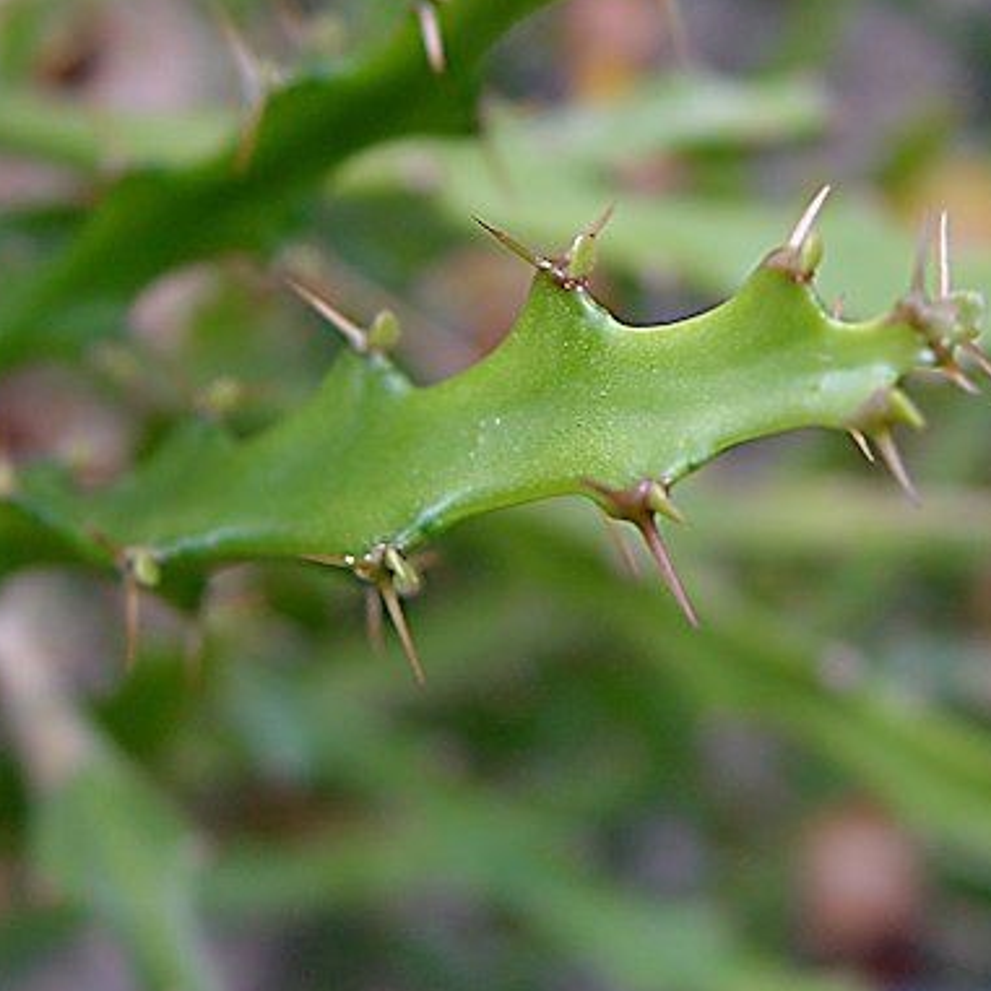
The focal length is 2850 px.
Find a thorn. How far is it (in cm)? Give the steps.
Pixel: (248, 89)
Endpoints: (227, 16), (248, 167)
Apparent size = sqrt((248 - 227)^2 + (167 - 16)^2) = 152 px
Actual size: about 1.3 cm
Distance from the camera = focal length * actual size / apparent size = 2850 * 1.3 / 152 = 24.4 cm
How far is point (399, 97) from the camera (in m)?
0.225
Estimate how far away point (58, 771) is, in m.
0.289
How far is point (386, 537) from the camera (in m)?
0.194
